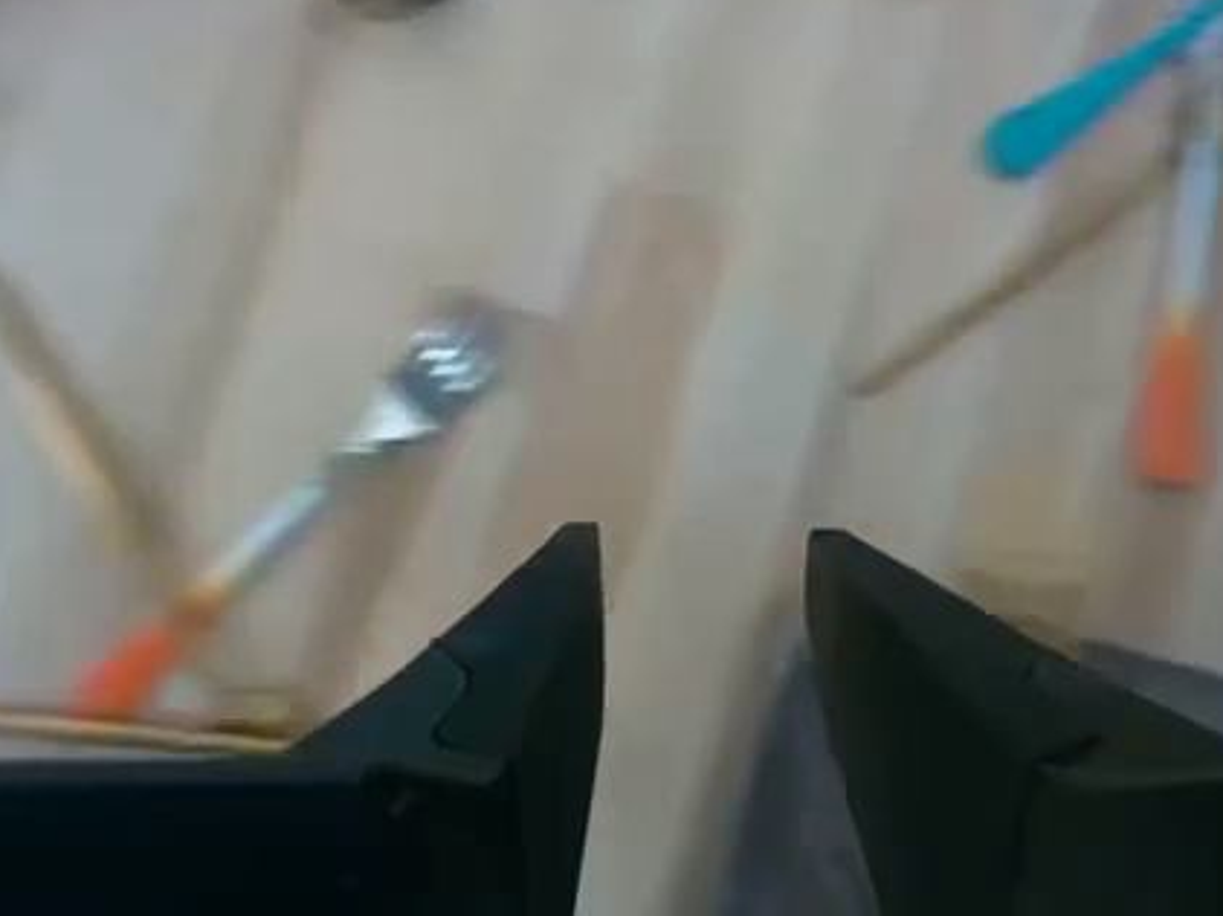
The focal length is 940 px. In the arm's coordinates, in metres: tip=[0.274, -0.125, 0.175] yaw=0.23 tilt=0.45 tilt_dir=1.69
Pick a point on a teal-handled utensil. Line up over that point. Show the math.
Teal-handled utensil: at (1041, 134)
Spot straight below the gripper: (627, 526)
Error right in the image ≈ 0.134 m
Error up in the image ≈ 0.124 m
Image right, in the arm's axes = (cos(yaw), sin(yaw)) = (cos(0.23), sin(0.23)) = (0.974, 0.228)
Image up, in the arm's axes = (-sin(yaw), cos(yaw)) = (-0.228, 0.974)
Move = error right * image right + error up * image up = 0.134 * (0.974, 0.228) + 0.124 * (-0.228, 0.974) = (0.102, 0.151) m
Target = tip + move = (0.274, -0.125) + (0.102, 0.151) = (0.376, 0.026) m
Distance to move = sqrt(0.102^2 + 0.151^2) = 0.182 m
Lined up before moving (within 0.02 m)? 0.182 >= 0.02, so no
